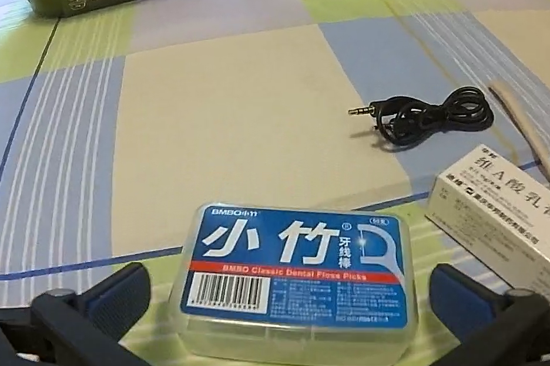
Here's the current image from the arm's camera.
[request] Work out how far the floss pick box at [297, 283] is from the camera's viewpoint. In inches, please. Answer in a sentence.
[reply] Relative to the camera, the floss pick box at [297, 283] sits at a depth of 5.6in.
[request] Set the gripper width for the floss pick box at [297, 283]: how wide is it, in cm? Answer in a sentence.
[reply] Measured across, the floss pick box at [297, 283] comes to 5.9cm.
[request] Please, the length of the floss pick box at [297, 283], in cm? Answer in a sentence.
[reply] At full length, the floss pick box at [297, 283] measures close to 8.2cm.
